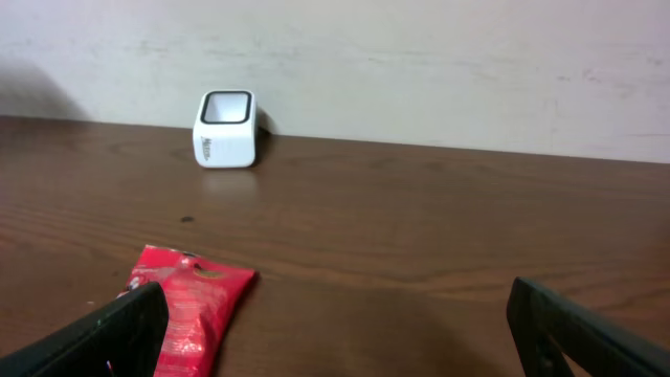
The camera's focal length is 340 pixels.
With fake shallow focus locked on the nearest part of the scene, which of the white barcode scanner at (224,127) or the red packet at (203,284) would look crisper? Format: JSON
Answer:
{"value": "the red packet"}
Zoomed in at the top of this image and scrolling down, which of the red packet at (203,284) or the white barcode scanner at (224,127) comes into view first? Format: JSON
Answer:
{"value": "the white barcode scanner"}
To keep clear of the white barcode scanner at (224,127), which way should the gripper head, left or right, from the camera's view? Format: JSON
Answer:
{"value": "right"}
